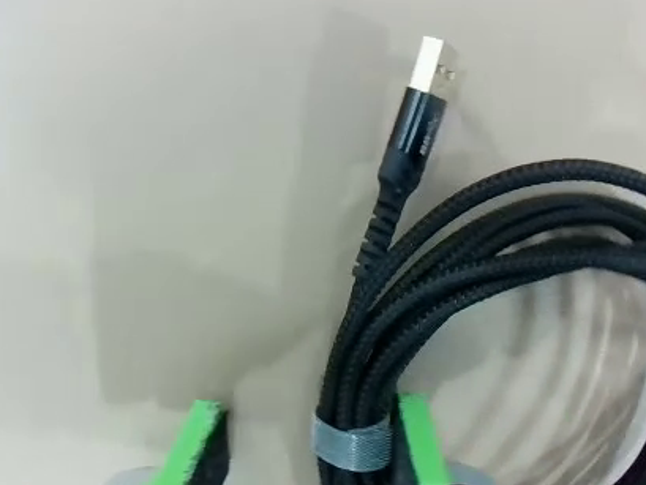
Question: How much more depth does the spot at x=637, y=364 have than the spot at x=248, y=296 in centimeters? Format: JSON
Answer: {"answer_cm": 2.5}

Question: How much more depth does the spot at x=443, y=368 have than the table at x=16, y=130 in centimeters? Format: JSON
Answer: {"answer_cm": 3.0}

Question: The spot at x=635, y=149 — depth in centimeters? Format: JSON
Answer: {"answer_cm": 15.4}

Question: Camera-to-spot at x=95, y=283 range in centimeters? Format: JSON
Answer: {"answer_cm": 13.7}

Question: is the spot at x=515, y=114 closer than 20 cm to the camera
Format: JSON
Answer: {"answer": true}

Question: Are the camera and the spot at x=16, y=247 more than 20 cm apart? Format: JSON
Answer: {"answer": false}

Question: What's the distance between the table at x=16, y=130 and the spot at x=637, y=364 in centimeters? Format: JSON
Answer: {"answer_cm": 19.9}

